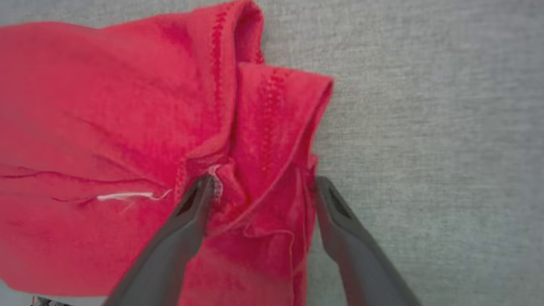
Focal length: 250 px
[INFO] camera depth of the spot at [102, 72]: 0.11 m
[INFO] the stitched hem located at [275, 109] depth: 0.09 m
[INFO] the spot at [298, 30] range from camera: 0.10 m
